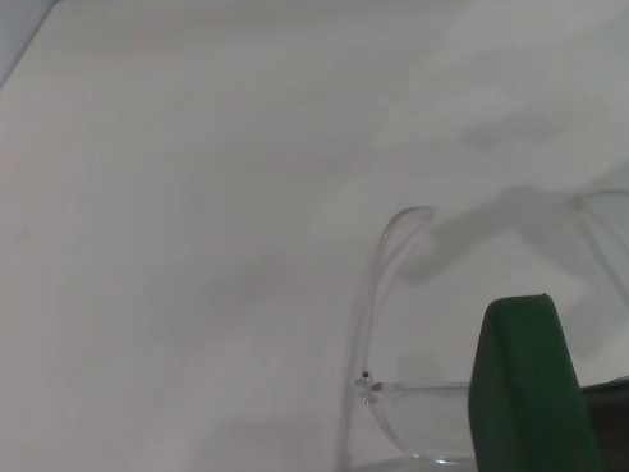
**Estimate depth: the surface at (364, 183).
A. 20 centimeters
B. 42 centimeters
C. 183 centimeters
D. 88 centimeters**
B. 42 centimeters

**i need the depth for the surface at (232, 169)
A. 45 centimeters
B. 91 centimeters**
A. 45 centimeters

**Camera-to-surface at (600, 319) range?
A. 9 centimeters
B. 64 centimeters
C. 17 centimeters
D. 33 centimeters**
D. 33 centimeters

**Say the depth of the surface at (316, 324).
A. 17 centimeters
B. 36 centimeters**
B. 36 centimeters

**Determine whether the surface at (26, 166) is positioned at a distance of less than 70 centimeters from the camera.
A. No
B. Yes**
B. Yes

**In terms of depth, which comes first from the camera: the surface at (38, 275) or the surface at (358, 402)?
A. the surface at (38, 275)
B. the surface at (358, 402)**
B. the surface at (358, 402)

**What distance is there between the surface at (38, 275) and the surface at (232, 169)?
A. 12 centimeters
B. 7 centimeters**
A. 12 centimeters

